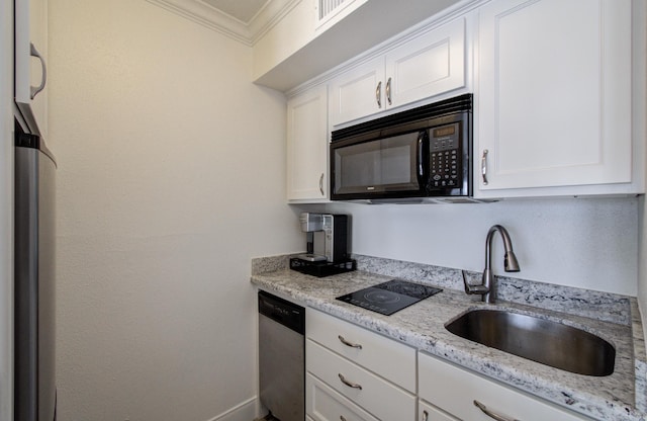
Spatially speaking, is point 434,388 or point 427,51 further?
point 427,51

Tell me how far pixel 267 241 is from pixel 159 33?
136cm

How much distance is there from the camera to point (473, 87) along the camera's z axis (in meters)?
1.16

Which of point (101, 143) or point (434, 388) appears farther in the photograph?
point (101, 143)

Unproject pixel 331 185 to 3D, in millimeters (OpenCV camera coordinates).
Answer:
(48, -156, 1761)

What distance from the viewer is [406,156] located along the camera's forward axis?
1325 millimetres

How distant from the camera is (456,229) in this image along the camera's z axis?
1.54m

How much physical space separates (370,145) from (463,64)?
1.76 ft

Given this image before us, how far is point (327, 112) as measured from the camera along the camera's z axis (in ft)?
5.84

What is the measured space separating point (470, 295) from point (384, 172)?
737mm

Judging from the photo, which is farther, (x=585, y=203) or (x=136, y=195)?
(x=136, y=195)

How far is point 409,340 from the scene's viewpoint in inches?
40.8

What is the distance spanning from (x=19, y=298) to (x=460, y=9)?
1656 mm

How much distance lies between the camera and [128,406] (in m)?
1.43

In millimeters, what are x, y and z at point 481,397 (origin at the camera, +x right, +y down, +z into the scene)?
(490, 578, 867)

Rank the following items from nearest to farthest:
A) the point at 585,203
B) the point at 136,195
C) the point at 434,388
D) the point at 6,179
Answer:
the point at 6,179 → the point at 434,388 → the point at 585,203 → the point at 136,195

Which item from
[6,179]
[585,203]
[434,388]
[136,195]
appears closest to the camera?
[6,179]

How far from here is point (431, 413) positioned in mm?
990

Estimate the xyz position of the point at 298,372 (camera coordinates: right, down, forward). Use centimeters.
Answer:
(-14, 91, 156)

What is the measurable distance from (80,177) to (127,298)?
63cm

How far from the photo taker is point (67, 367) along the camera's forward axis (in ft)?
4.17

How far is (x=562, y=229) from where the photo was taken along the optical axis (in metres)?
1.21

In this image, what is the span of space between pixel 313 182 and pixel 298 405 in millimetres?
1313
